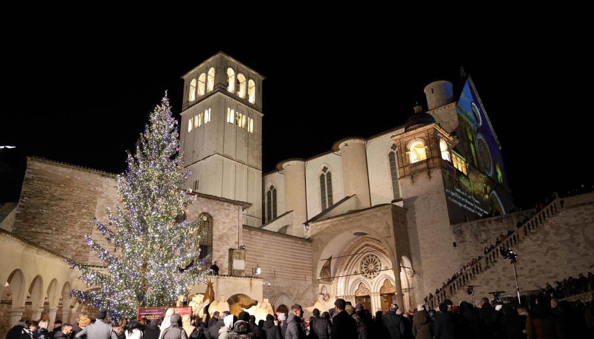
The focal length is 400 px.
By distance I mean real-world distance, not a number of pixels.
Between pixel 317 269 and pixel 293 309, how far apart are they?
20210mm

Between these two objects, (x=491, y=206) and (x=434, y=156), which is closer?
(x=434, y=156)

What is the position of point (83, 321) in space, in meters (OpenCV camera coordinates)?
(-3.67, 2.61, 6.91)

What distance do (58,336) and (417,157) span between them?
23.0 meters

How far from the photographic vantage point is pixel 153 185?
49.0ft

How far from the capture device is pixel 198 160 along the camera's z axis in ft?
121

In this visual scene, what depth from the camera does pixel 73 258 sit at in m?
16.8

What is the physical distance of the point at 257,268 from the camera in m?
22.3

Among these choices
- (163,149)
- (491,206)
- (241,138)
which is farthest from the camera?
(241,138)

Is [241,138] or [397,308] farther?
[241,138]

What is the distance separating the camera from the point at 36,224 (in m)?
16.3

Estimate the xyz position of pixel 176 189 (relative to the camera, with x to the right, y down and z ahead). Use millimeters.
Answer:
(-4693, 789, 15656)

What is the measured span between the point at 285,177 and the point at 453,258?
53.3 ft

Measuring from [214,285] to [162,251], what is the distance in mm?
5593

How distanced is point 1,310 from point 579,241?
2449cm

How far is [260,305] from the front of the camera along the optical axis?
1262 centimetres

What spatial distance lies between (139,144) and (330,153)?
1924 centimetres

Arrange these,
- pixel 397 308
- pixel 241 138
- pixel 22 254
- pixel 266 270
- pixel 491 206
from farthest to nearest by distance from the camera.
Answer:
pixel 241 138
pixel 491 206
pixel 266 270
pixel 22 254
pixel 397 308

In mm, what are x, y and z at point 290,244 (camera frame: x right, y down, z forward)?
(-434, 4757, 25531)

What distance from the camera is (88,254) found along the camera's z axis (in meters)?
17.2

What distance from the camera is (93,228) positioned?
17.8 meters

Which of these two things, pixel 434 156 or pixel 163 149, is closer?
pixel 163 149

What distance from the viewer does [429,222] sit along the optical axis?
2391 centimetres
